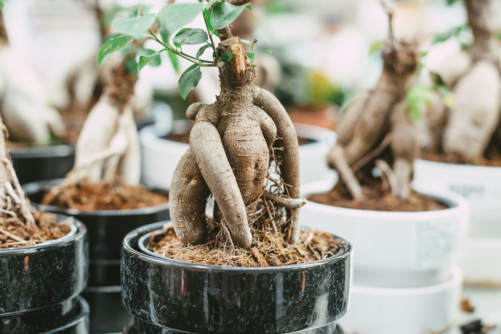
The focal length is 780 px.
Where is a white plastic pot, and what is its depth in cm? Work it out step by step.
Location: (174, 151)
Opposite edges: (142, 154), (327, 151)
Size in the image = sqrt((327 - 142)^2 + (154 - 151)^2) = 185 px
Physical size ≈ 17.0 cm
Distance = focal length * physical size / size in the image = 780 * 17.0 / 185 = 71.7 cm
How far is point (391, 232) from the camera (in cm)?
50.4
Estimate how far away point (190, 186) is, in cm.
40.6
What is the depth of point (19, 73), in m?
0.654
